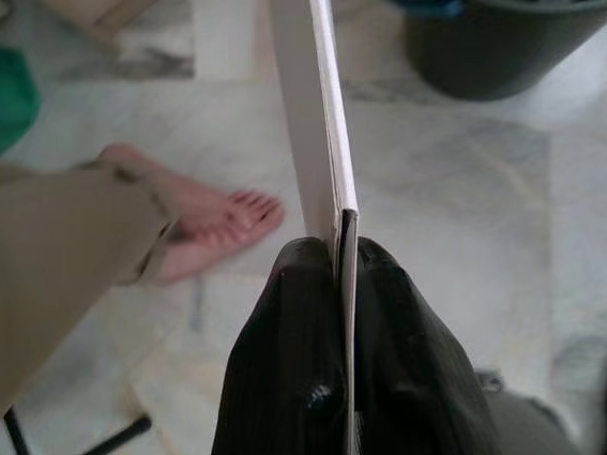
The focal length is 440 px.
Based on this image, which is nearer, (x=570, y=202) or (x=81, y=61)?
(x=570, y=202)

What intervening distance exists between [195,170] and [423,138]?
359 millimetres

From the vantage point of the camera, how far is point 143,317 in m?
0.687

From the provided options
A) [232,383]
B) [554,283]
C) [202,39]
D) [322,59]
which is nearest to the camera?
[232,383]

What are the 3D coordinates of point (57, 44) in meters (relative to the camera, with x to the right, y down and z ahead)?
(-0.477, -0.355, 0.833)

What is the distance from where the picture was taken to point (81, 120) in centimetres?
82.1

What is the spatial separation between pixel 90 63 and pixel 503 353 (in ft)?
2.823

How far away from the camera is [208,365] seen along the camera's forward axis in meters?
0.666

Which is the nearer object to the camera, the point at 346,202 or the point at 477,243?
the point at 346,202

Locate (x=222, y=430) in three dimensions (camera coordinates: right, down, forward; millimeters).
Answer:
(-11, 27, 59)

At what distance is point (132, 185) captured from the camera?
41.1 centimetres

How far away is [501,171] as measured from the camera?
61.8 cm

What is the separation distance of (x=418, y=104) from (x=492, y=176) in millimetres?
149

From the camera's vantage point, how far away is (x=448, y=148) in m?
0.630

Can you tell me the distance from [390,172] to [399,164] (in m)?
0.019

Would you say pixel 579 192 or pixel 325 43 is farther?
pixel 579 192

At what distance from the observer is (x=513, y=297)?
0.598 metres

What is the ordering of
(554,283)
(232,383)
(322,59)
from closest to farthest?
(232,383) < (322,59) < (554,283)

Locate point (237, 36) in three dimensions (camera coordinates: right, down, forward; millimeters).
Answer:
(-111, -318, 722)

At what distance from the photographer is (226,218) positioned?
24.30 inches

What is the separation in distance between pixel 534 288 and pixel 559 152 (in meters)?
0.193

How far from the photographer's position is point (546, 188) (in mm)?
608

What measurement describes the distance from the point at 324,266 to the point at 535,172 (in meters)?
0.629
